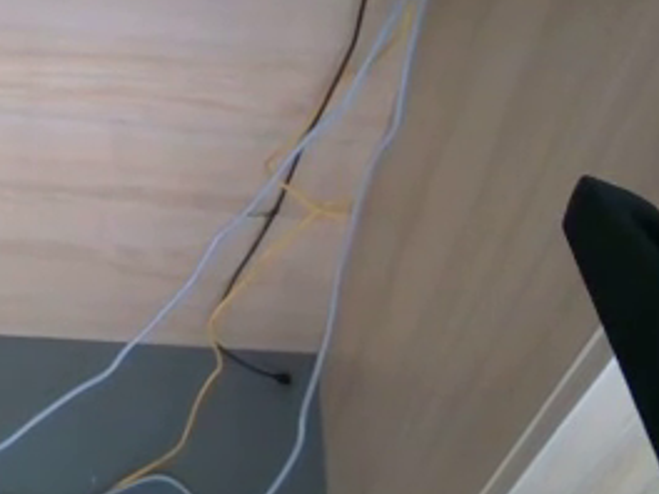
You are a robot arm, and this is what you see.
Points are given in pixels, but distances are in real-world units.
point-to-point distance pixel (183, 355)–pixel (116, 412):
134 mm
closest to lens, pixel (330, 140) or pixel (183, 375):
Pixel (330, 140)
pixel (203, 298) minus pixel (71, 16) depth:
332 mm
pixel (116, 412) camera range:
1163 mm
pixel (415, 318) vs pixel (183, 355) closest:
Pixel (415, 318)
